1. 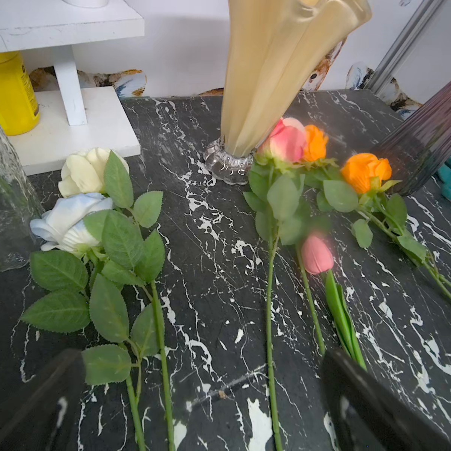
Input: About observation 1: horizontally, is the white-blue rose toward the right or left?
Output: left
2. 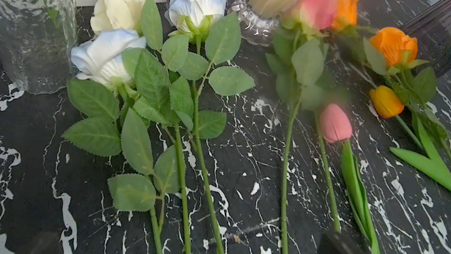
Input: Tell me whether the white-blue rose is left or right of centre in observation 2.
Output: left
